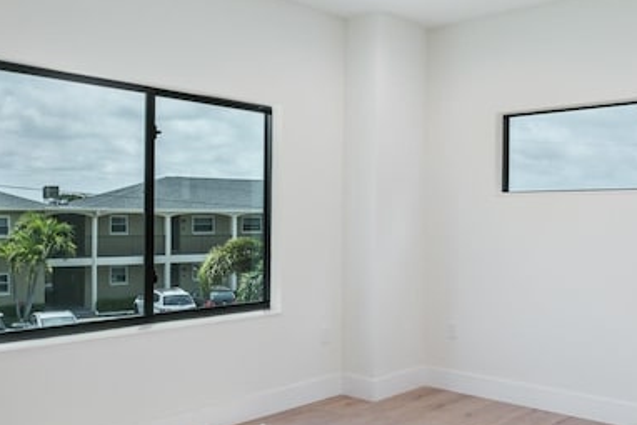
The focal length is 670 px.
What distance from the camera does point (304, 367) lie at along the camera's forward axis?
178 inches

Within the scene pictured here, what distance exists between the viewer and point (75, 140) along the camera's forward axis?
355cm

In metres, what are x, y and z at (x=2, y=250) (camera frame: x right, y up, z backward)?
(-1.50, -0.18, -3.31)

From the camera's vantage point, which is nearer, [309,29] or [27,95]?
[27,95]

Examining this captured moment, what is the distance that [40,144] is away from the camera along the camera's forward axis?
3.43m

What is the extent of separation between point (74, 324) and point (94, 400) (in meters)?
0.40

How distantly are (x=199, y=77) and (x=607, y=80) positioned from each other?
2.48 m

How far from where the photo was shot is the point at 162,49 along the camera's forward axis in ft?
12.4

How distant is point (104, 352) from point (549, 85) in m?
3.15

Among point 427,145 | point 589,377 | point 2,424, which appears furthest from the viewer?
point 427,145

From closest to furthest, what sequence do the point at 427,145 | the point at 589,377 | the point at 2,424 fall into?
the point at 2,424 < the point at 589,377 < the point at 427,145

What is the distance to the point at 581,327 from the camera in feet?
13.6

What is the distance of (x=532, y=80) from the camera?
4428 millimetres

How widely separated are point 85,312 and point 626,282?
3087 mm

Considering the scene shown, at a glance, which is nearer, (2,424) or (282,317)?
(2,424)

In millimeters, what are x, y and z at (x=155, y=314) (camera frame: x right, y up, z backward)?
(-906, -572, -3846)

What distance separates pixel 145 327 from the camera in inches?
147

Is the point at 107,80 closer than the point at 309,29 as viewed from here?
Yes

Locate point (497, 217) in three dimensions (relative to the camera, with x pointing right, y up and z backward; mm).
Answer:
(1248, -35, -4599)

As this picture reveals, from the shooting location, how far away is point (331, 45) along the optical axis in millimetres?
4737

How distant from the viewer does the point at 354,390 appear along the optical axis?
4672 mm

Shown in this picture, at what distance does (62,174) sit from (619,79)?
10.6 feet

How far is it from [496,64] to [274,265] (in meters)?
2.07
